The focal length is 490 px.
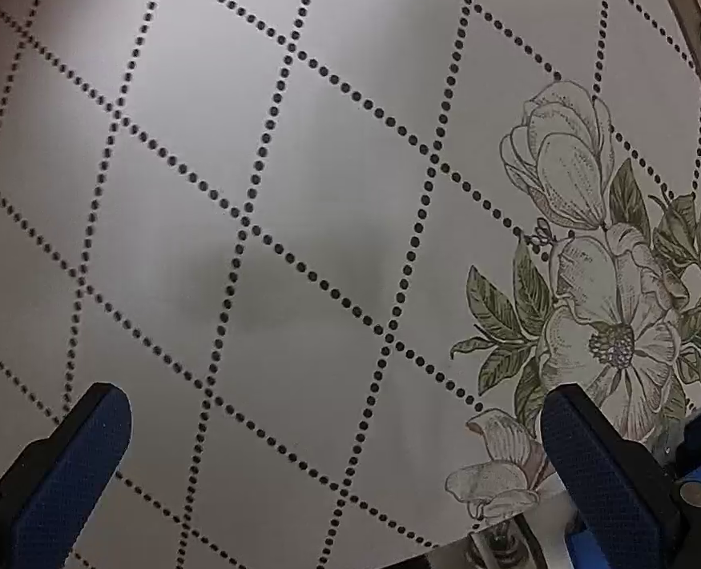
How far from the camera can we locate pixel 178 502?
26.6 cm

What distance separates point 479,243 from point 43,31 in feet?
0.951

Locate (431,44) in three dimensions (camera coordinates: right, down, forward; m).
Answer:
(0.045, -0.129, 0.239)

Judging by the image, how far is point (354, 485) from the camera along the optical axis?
26.8 cm

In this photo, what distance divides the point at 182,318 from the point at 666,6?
367 millimetres

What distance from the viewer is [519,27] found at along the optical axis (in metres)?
0.240

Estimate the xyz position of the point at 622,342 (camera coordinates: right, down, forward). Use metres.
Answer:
(0.165, 0.038, 0.265)

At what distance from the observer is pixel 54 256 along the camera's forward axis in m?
0.246

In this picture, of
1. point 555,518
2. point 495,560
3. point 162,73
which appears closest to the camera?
point 162,73

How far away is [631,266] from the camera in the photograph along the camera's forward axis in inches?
10.23

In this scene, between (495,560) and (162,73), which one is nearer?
(162,73)

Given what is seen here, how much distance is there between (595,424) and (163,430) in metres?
0.239

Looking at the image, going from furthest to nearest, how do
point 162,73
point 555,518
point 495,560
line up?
point 495,560
point 555,518
point 162,73

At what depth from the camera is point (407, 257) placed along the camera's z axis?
0.254 m

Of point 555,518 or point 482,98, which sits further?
point 555,518

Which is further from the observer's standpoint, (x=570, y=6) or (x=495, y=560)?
(x=495, y=560)

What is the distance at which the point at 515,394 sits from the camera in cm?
26.5

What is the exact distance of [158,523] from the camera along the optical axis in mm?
267

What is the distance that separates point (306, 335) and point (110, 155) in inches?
5.77

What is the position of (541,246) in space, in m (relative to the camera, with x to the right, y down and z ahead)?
(0.105, -0.019, 0.256)

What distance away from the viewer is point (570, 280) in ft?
0.851

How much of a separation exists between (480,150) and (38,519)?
0.248 meters

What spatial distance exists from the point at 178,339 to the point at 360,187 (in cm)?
12.8
